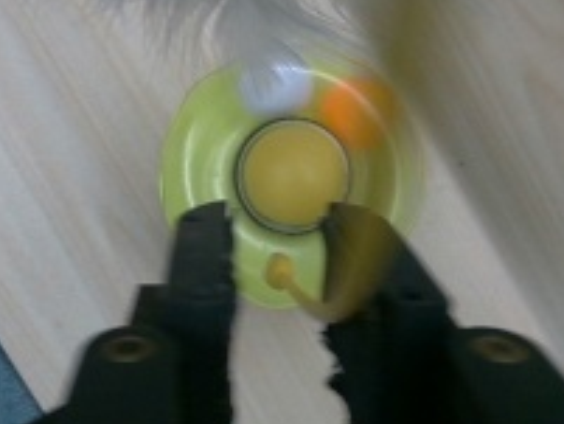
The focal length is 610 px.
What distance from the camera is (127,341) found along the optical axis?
75 millimetres

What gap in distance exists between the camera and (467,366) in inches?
2.85

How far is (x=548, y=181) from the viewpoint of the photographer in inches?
10.26

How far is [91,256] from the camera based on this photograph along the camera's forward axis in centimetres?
23.7

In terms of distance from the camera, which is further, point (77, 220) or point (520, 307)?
point (520, 307)

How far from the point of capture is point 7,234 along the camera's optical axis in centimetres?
23.3

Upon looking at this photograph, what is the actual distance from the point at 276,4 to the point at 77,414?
0.212m

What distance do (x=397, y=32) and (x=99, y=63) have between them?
0.394 feet

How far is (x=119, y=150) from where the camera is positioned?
0.781ft

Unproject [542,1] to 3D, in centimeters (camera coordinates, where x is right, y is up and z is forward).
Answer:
(10.5, 8.6, 25.9)

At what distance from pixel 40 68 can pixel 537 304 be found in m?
0.223

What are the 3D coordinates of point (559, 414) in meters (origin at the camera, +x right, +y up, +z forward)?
(0.028, -0.021, 0.065)

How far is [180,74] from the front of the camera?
0.790ft

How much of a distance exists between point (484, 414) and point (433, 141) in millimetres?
200

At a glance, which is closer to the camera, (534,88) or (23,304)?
(23,304)

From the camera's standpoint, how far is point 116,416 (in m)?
0.061

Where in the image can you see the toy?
[203,153]
